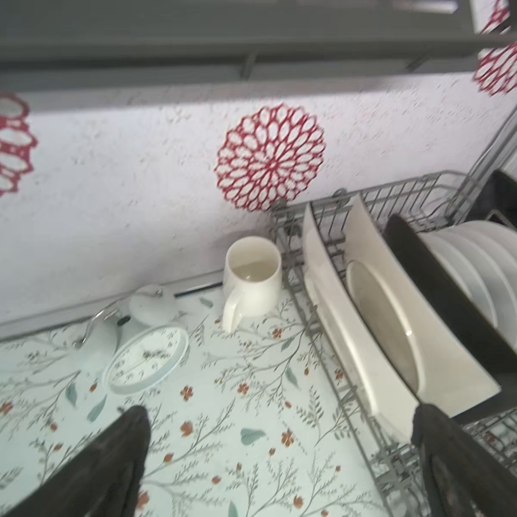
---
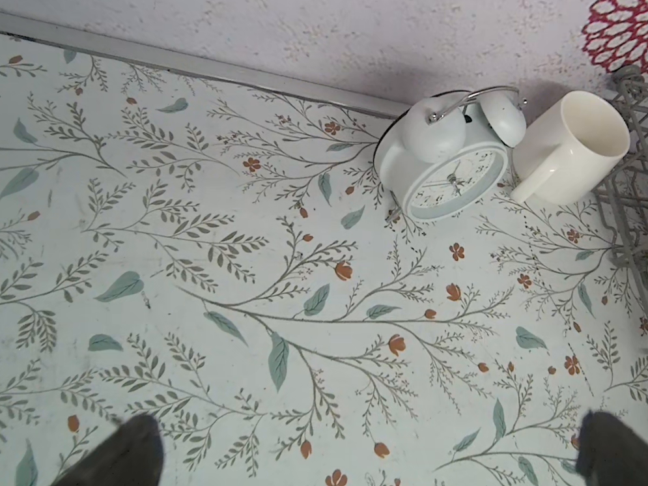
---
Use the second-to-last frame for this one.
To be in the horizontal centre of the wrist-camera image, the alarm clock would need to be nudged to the right.
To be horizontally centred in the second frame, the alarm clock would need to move left.
